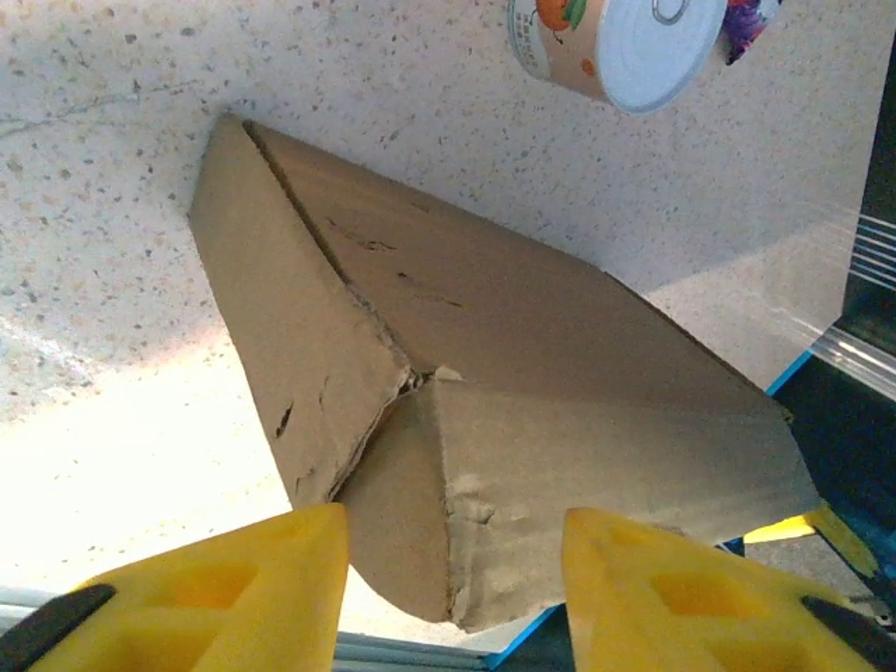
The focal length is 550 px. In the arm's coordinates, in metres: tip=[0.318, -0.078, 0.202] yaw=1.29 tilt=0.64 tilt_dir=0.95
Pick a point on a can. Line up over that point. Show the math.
Can: pixel (630, 55)
Where the gripper would land: (352, 400)
Error right in the picture ≈ 0.179 m
Error up in the picture ≈ 0.033 m
Picture right, in the arm's axes = (cos(yaw), sin(yaw)) = (cos(1.29), sin(1.29)) = (0.277, 0.961)
Picture up, in the arm's axes = (-sin(yaw), cos(yaw)) = (-0.961, 0.277)
Move = error right · picture right + error up · picture up = 0.179 · (0.277, 0.961) + 0.033 · (-0.961, 0.277) = (0.018, 0.181) m
Goal = tip + move = (0.318, -0.078) + (0.018, 0.181) = (0.336, 0.103) m
Length of the move = √(0.018² + 0.181²) = 0.182 m
Already lined up (within 0.02 m)? 0.182 ≥ 0.02, so no
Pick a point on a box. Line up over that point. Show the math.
Box: pixel (462, 384)
Where the gripper would land: (352, 400)
Error right in the picture ≈ 0.021 m
Error up in the picture ≈ 0.002 m
Picture right, in the arm's axes = (cos(yaw), sin(yaw)) = (cos(1.29), sin(1.29)) = (0.277, 0.961)
Picture up, in the arm's axes = (-sin(yaw), cos(yaw)) = (-0.961, 0.277)
Move = error right · picture right + error up · picture up = 0.021 · (0.277, 0.961) + 0.002 · (-0.961, 0.277) = (0.004, 0.021) m
Goal = tip + move = (0.318, -0.078) + (0.004, 0.021) = (0.322, -0.057) m
Length of the move = √(0.004² + 0.021²) = 0.021 m
Already lined up (within 0.02 m)? 0.021 ≥ 0.02, so no
